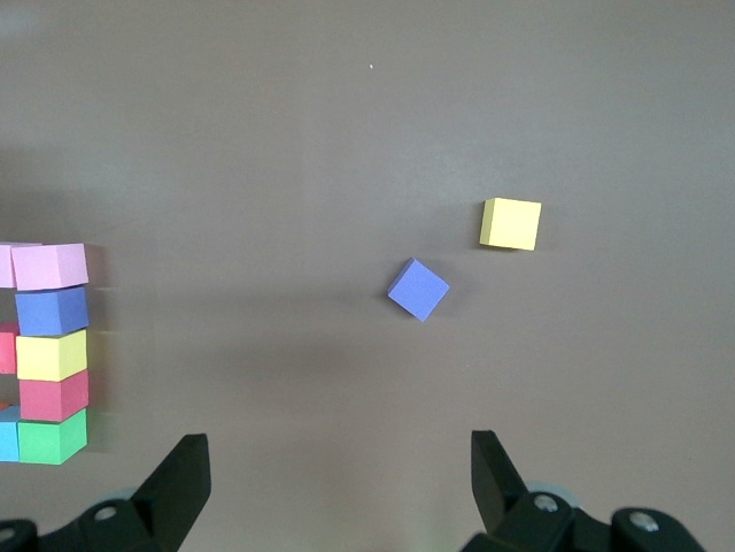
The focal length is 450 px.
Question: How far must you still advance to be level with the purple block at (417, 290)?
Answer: 16.9 in

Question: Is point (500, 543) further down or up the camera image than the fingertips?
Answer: Down

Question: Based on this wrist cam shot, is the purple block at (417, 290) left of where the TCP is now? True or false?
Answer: False

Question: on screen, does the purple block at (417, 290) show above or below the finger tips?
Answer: Above

